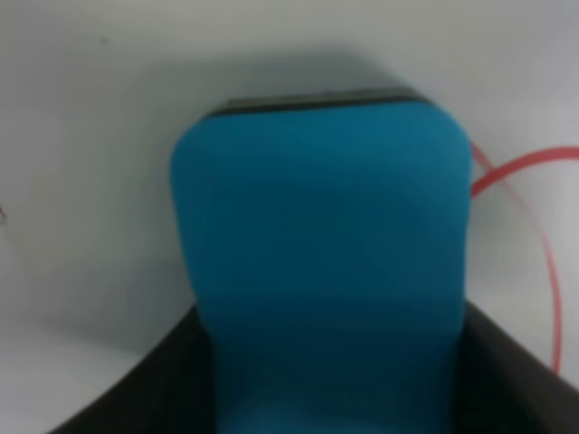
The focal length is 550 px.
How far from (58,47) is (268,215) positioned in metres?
0.061

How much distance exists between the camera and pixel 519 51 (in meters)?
0.116

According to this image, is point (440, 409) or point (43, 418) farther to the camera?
point (43, 418)

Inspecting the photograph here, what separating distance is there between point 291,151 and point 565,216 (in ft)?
0.238

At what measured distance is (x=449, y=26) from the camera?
114mm

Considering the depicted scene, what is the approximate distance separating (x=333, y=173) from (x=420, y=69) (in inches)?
1.57

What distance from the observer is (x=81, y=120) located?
0.120m

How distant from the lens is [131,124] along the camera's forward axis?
121 millimetres

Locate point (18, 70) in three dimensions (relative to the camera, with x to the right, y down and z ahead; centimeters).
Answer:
(-5.8, -3.2, 11.7)

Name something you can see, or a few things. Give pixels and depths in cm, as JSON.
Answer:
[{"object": "eraser", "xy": [321, 262], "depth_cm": 9.8}, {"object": "notes", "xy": [556, 303], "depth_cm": 13.3}]

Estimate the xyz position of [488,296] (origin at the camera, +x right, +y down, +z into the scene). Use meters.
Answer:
(0.046, 0.018, 0.132)

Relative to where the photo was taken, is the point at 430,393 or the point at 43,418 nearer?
the point at 430,393

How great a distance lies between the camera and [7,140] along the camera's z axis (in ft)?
0.399

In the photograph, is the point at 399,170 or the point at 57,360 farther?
the point at 57,360

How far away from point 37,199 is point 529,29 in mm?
113

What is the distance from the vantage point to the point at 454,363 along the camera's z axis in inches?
4.08

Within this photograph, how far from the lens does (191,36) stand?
11.6 centimetres

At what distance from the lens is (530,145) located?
0.399ft
